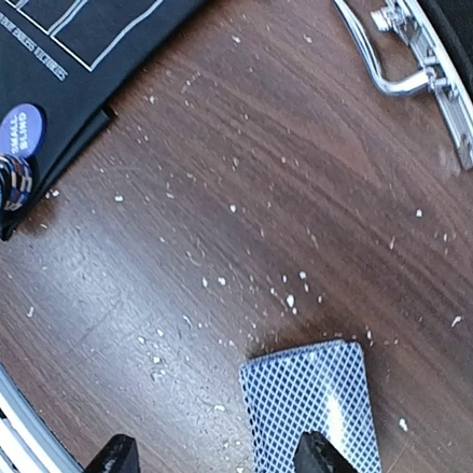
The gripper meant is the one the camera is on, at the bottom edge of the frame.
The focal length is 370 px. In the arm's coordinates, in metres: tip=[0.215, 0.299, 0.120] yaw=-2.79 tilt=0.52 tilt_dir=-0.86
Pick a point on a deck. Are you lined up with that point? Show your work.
Deck: pixel (308, 420)
Spot straight below the gripper: (248, 380)
Gap right in the image ≈ 0.031 m
Gap up in the image ≈ -0.022 m
Image right, in the arm's axes = (cos(yaw), sin(yaw)) = (cos(-2.79), sin(-2.79)) = (-0.939, -0.344)
Image up, in the arm's axes = (-sin(yaw), cos(yaw)) = (0.344, -0.939)
Move = gap right × image right + gap up × image up = 0.031 × (-0.939, -0.344) + (-0.022) × (0.344, -0.939) = (-0.037, 0.010) m
New position = tip + move = (0.215, 0.299) + (-0.037, 0.010) = (0.178, 0.309) m
Distance to move = √((-0.037)² + 0.010²) = 0.038 m
Lined up (within 0.02 m)? 0.038 ≥ 0.02, so no
